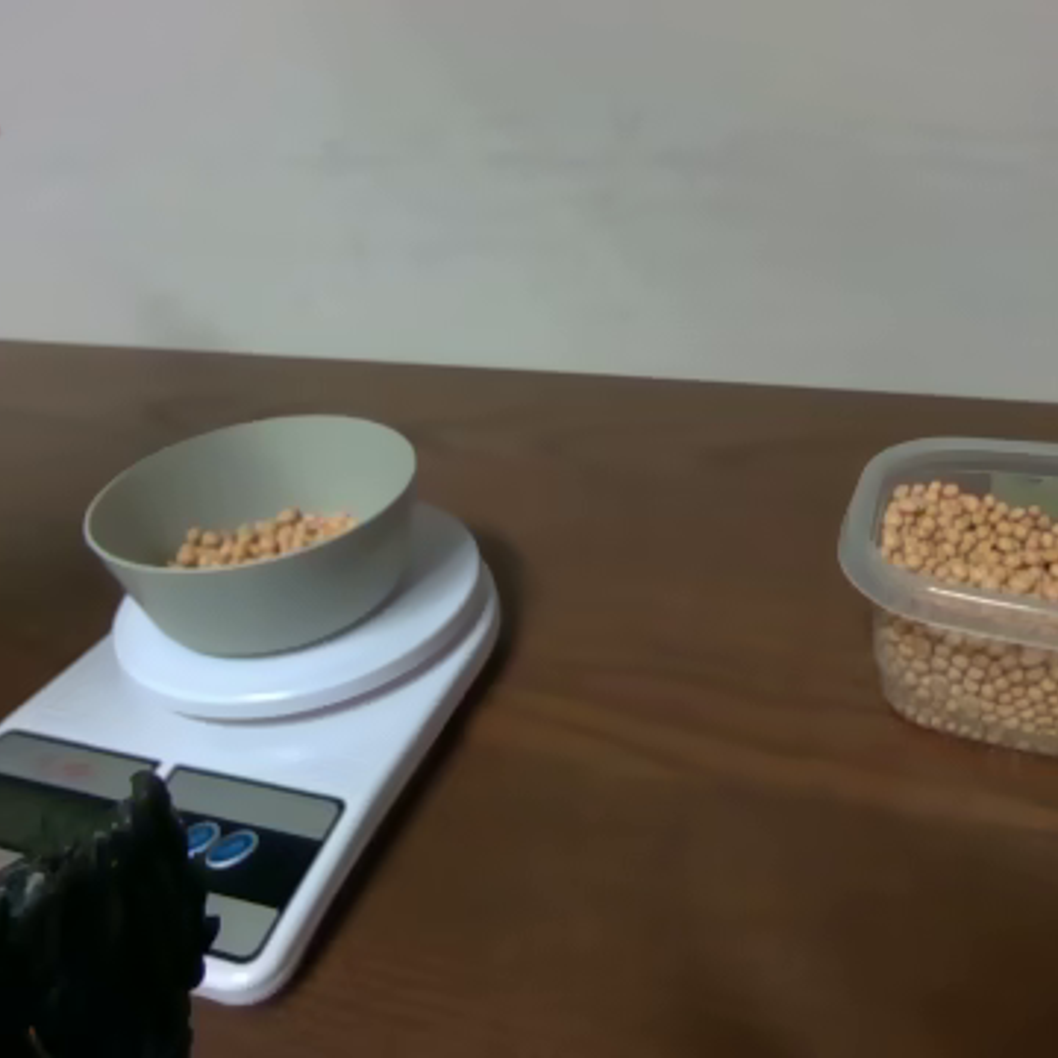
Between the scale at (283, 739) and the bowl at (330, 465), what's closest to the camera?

It looks like the scale is nearer.

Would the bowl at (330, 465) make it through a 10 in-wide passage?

Yes

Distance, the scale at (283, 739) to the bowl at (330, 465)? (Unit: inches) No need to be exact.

It comes to 5 in.

